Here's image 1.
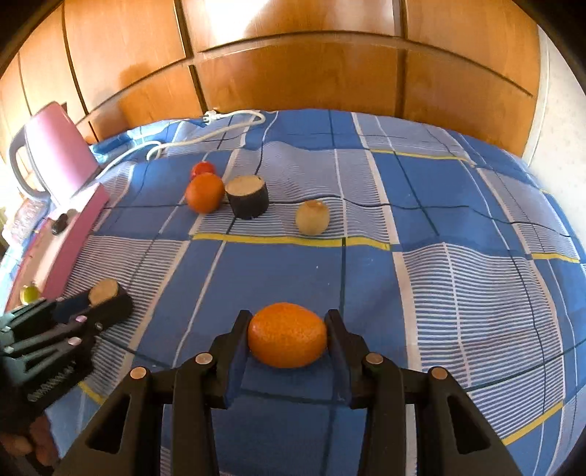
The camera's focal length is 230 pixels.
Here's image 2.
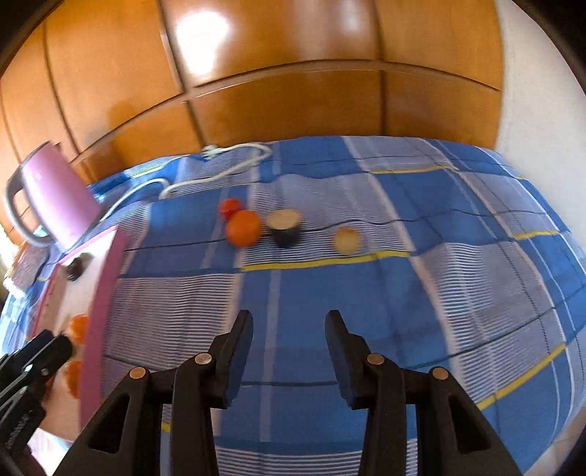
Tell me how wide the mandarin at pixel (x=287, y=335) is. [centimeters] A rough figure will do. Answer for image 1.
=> Approximately 4 cm
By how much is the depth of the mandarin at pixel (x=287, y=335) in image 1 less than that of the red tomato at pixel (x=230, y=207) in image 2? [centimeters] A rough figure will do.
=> 16 cm
